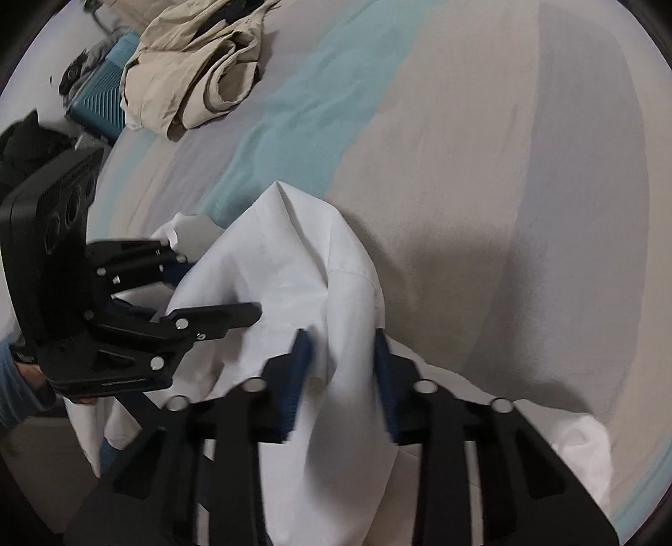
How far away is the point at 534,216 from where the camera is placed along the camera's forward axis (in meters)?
0.146

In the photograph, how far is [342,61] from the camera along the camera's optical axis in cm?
23.4

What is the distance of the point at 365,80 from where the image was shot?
0.217 metres

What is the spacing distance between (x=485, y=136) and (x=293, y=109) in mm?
199

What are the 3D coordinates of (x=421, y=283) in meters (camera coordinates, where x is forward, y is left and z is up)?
(0.166, -0.052, -0.006)

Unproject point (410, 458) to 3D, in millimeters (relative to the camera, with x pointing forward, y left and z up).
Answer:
(134, -44, -121)

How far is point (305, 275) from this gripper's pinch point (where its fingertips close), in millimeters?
45

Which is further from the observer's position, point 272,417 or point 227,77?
point 227,77

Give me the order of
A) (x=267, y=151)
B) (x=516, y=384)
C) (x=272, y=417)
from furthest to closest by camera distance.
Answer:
(x=267, y=151) → (x=516, y=384) → (x=272, y=417)

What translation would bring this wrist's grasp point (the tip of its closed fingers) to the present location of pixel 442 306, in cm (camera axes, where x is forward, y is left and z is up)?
(2.9, -6.3, 1.5)

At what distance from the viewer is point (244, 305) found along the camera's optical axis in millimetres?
147

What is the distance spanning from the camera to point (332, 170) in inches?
8.08

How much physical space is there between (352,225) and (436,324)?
91mm

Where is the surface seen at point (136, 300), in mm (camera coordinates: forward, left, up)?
(149, 157, -20)

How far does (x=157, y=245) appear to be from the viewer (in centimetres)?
15.3

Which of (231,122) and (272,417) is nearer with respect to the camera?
(272,417)

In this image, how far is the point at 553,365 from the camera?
0.400 feet

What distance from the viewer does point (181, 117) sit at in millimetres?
284

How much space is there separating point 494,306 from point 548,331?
45 millimetres

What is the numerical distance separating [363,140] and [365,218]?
76 mm

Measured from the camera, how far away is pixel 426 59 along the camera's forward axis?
202 millimetres

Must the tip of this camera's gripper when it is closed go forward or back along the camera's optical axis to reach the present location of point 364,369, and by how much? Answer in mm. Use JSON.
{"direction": "back", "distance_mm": 29}

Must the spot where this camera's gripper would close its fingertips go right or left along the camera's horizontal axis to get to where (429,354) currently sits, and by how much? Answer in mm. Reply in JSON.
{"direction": "right", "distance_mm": 54}

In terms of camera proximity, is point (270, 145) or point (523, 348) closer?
point (523, 348)

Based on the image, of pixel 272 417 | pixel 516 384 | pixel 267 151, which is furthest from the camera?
pixel 267 151

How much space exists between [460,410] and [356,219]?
149 mm

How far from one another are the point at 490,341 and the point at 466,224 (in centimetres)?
8.1
